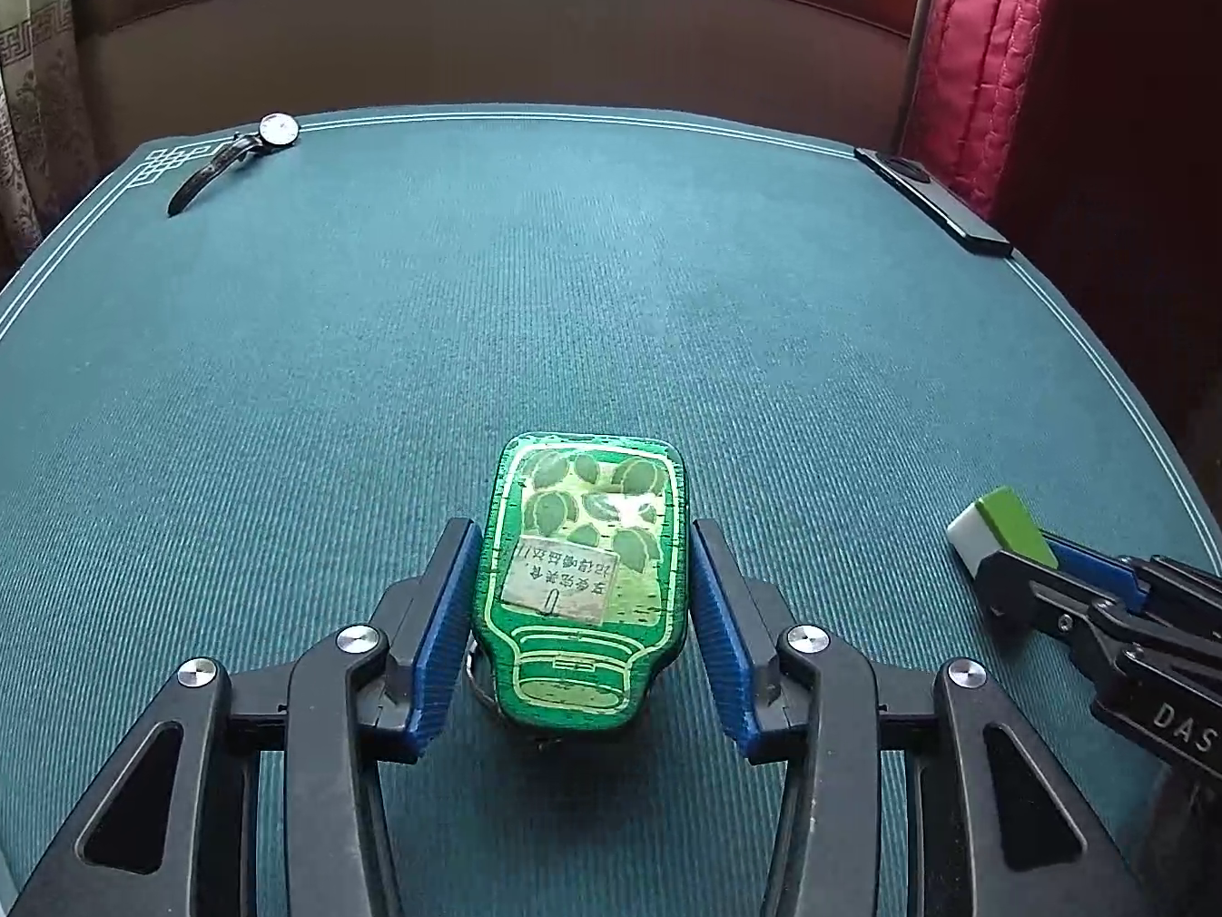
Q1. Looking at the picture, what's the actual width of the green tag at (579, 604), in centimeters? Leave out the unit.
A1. 4.0

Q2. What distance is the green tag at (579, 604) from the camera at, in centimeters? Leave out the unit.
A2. 9.8

